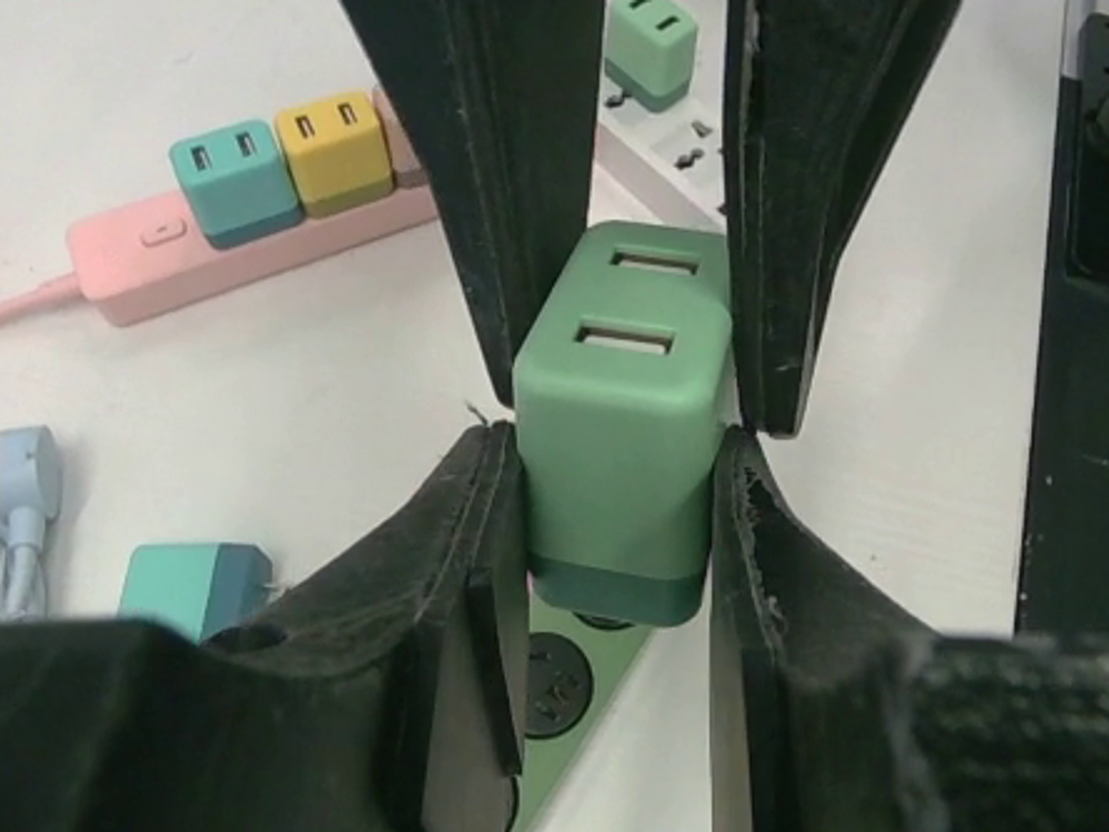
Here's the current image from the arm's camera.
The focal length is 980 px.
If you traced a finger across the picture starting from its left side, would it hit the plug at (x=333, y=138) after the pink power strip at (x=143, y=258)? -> yes
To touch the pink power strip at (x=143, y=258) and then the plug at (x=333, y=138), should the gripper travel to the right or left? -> right
